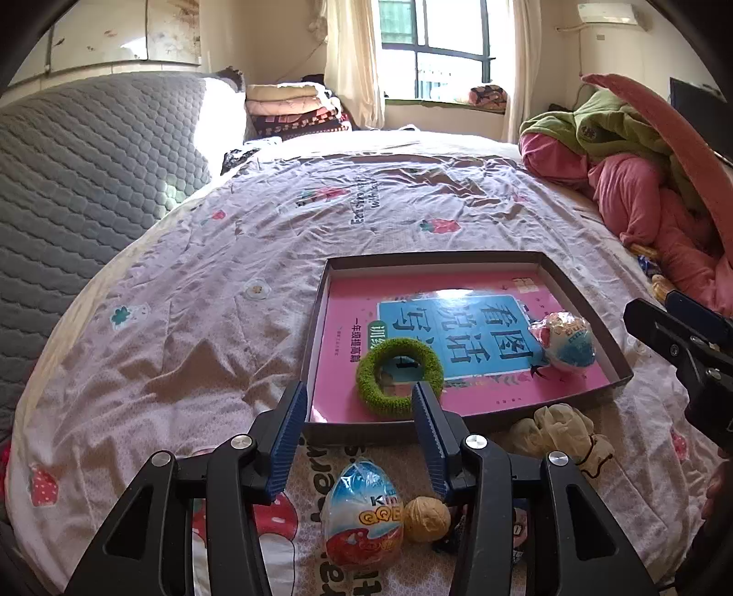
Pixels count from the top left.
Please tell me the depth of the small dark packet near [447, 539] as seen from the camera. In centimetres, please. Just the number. 13.6
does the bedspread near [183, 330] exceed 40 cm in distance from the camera no
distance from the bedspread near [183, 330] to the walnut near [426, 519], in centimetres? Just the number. 31.4
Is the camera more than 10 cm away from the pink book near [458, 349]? yes
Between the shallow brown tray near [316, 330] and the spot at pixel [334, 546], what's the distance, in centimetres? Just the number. 19.5
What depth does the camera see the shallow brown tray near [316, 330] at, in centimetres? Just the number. 27.3
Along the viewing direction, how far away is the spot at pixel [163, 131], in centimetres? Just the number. 64.0
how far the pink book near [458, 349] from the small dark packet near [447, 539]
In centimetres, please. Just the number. 17.3
